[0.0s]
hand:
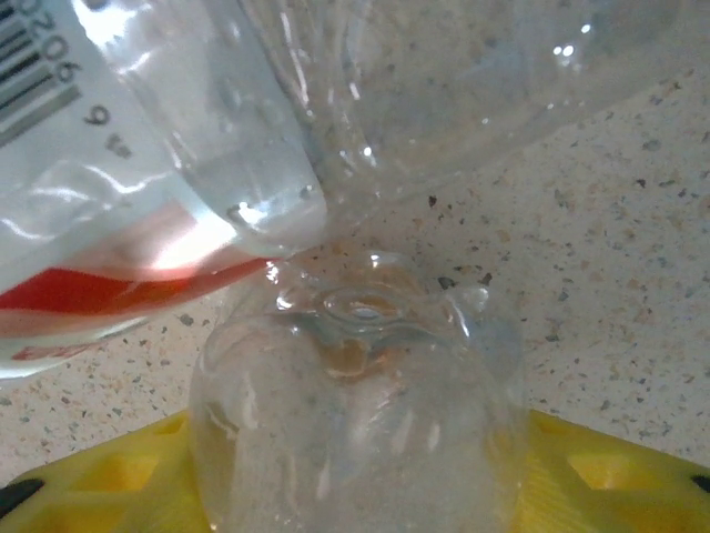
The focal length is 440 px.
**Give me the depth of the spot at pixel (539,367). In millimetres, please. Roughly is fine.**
115mm.

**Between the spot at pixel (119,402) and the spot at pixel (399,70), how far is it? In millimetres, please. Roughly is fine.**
122mm.

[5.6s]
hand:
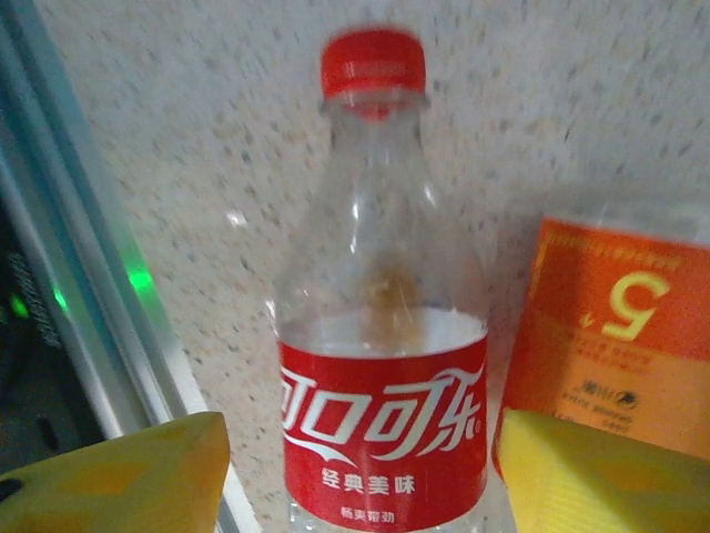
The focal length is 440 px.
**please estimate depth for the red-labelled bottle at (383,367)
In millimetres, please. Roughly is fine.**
105mm.

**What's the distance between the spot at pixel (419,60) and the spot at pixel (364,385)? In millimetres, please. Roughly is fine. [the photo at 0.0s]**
68mm.

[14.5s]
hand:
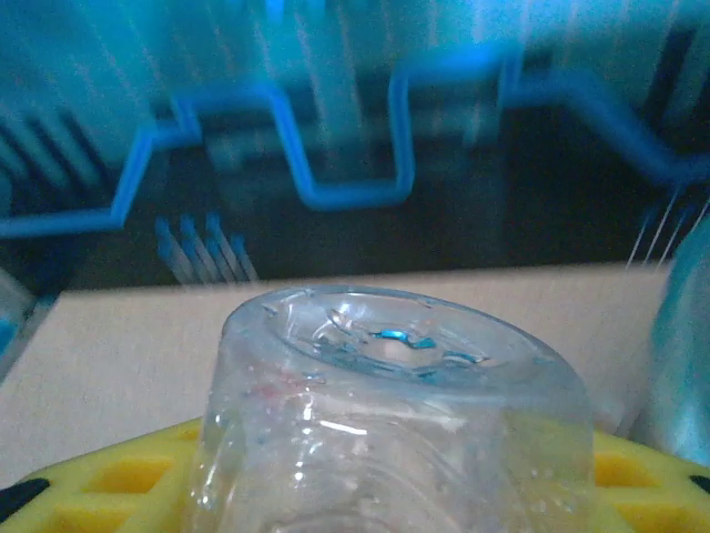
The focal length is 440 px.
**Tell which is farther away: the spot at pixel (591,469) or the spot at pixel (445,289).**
The spot at pixel (445,289).

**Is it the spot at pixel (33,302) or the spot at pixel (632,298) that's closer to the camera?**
The spot at pixel (632,298).

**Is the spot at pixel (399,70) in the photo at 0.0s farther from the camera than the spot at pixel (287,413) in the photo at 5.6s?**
Nope.

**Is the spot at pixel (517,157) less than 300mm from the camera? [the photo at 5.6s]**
Yep.

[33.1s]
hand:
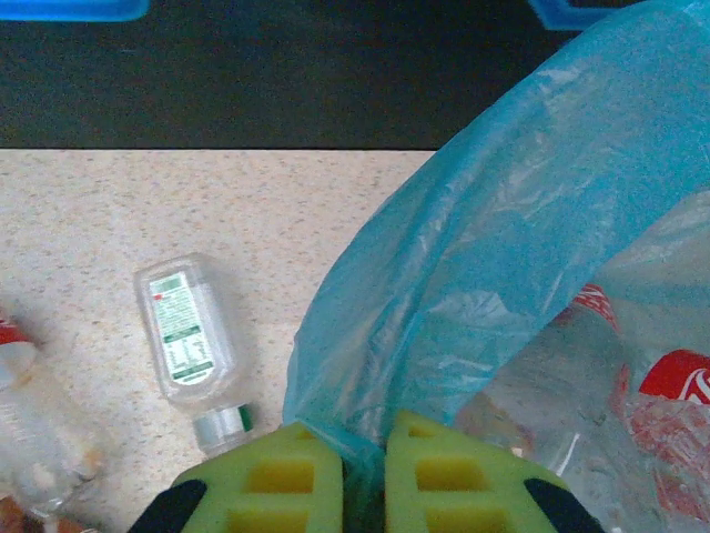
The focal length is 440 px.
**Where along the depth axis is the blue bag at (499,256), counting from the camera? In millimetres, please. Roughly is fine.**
97mm.

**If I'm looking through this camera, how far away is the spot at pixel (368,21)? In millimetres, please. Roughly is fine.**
278mm.

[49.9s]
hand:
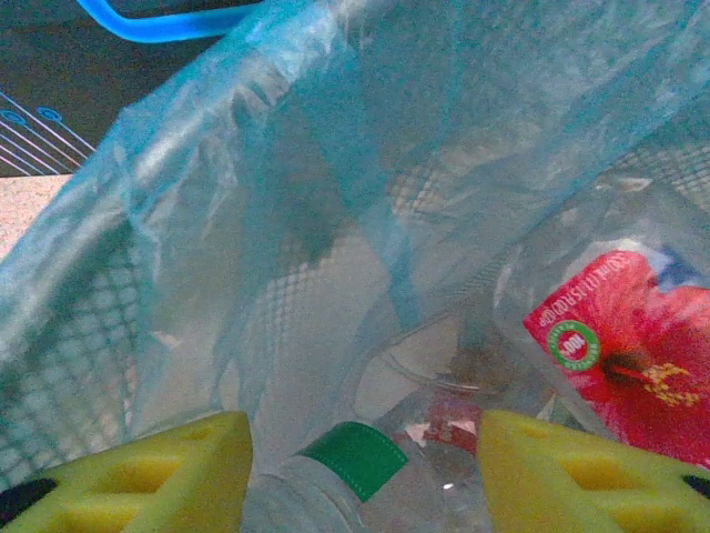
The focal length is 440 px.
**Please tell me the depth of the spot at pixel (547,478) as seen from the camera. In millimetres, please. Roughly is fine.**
63mm.

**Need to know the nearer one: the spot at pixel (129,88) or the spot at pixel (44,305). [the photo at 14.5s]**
The spot at pixel (129,88).

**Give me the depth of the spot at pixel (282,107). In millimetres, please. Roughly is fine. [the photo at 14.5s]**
431mm.

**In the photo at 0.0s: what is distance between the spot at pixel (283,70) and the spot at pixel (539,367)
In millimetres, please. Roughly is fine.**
97mm.

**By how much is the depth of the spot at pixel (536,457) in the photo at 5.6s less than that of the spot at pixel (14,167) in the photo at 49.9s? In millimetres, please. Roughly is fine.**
367mm.

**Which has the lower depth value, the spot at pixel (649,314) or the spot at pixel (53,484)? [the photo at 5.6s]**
The spot at pixel (53,484).

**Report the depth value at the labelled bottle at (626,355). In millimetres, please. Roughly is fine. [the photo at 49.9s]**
104mm.

